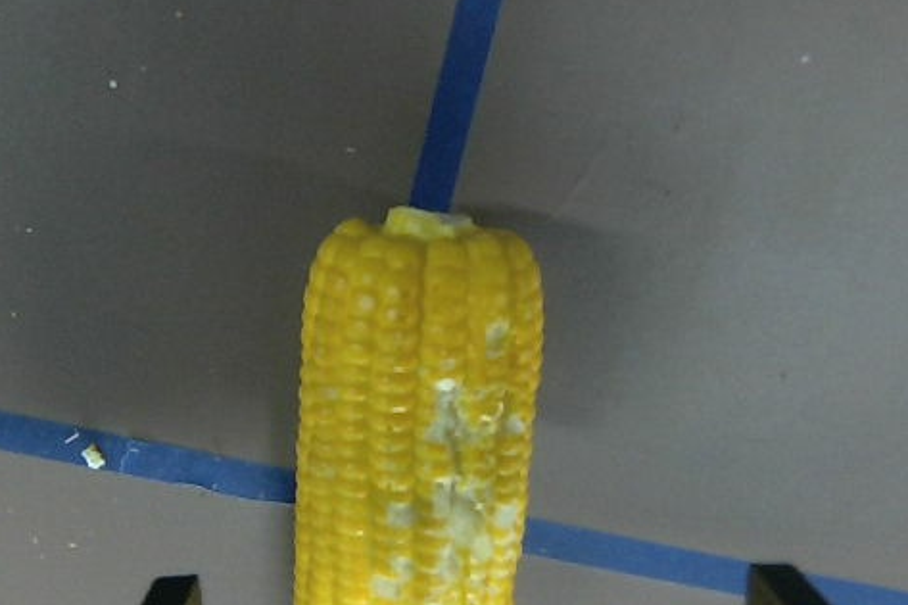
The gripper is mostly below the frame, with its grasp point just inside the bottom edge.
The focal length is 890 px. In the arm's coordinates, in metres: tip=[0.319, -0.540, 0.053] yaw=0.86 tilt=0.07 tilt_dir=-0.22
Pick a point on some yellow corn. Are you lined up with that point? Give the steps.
Yellow corn: at (425, 459)
Where the gripper would land: (457, 536)
Gap right in the image ≈ -0.007 m
Gap up in the image ≈ 0.017 m
Image right, in the arm's axes = (cos(yaw), sin(yaw)) = (cos(0.86), sin(0.86)) = (0.652, 0.758)
Image up, in the arm's axes = (-sin(yaw), cos(yaw)) = (-0.758, 0.652)
Move = gap right × image right + gap up × image up = -0.007 × (0.652, 0.758) + 0.017 × (-0.758, 0.652) = (-0.017, 0.006) m
New position = tip + move = (0.319, -0.540) + (-0.017, 0.006) = (0.302, -0.534) m
Length of the move = √((-0.017)² + 0.006²) = 0.018 m
Lined up (within 0.02 m)? 0.018 < 0.02, so yes
